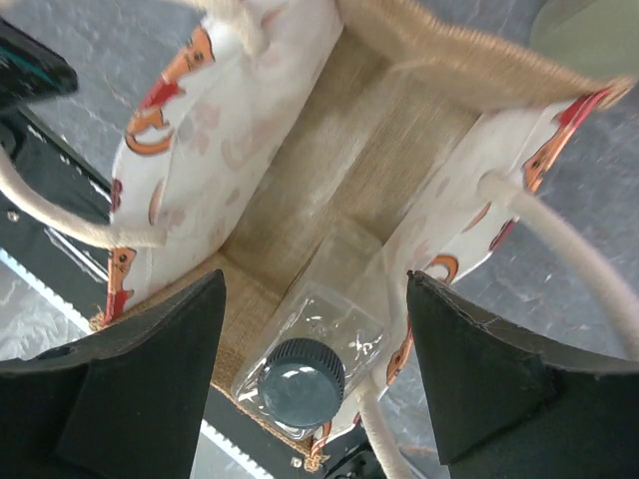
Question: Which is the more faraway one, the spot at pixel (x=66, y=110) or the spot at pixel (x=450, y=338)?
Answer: The spot at pixel (x=66, y=110).

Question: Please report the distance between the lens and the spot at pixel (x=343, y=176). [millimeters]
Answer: 308 millimetres.

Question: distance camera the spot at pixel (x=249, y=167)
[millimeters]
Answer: 281 millimetres.

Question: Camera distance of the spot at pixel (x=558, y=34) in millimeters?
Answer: 265 millimetres.

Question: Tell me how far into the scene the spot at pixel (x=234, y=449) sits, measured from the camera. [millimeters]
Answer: 388 millimetres.

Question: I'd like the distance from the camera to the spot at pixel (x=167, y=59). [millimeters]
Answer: 304 millimetres.

